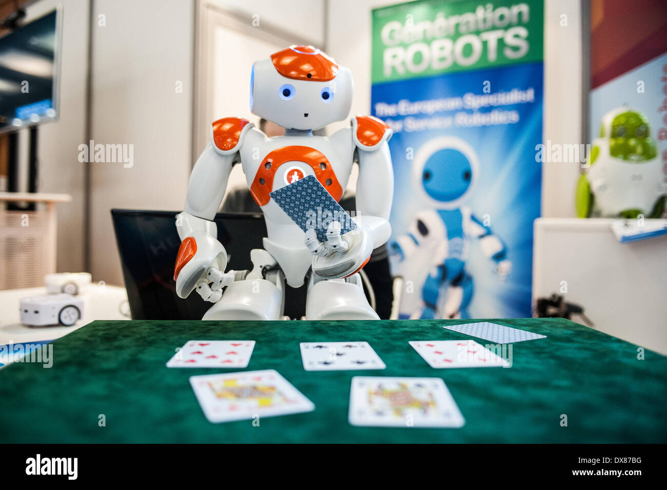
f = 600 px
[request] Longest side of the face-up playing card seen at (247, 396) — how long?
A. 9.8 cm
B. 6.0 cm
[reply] A. 9.8 cm
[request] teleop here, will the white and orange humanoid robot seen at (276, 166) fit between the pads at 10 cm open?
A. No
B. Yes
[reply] A. No
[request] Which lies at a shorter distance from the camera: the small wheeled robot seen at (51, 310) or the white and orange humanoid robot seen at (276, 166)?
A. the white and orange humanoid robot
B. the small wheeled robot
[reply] A. the white and orange humanoid robot
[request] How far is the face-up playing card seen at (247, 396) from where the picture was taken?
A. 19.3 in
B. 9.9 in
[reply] A. 19.3 in
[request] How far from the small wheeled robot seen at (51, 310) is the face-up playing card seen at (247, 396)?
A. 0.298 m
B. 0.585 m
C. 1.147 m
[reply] B. 0.585 m
